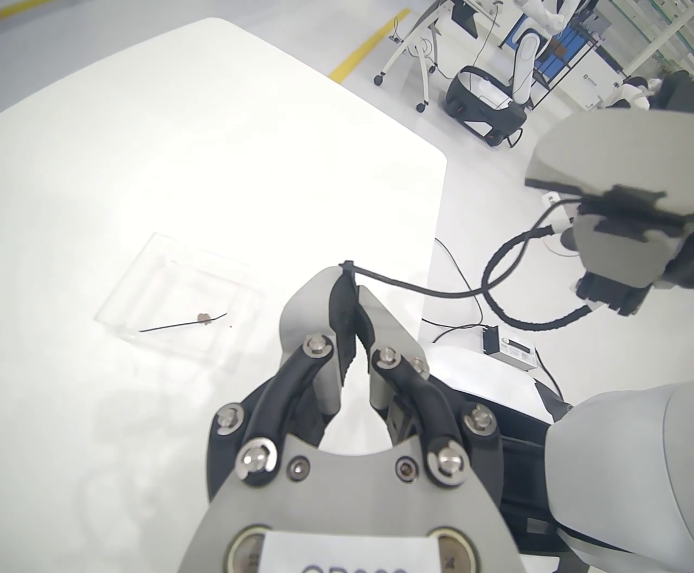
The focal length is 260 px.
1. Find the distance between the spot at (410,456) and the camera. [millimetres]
About 62 mm.
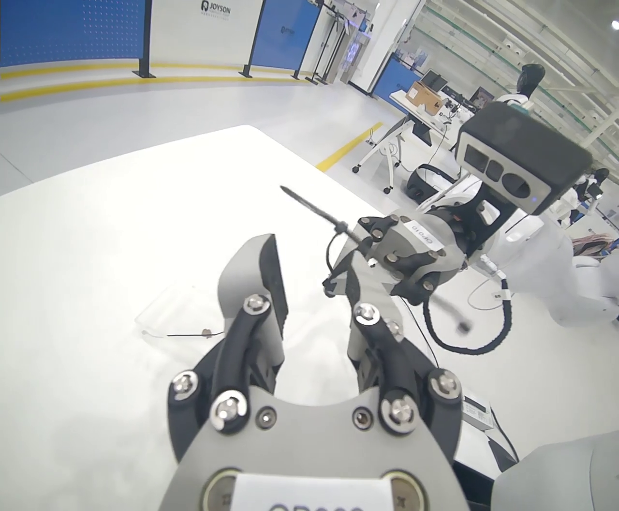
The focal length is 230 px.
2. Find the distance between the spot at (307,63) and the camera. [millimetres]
About 3911 mm.
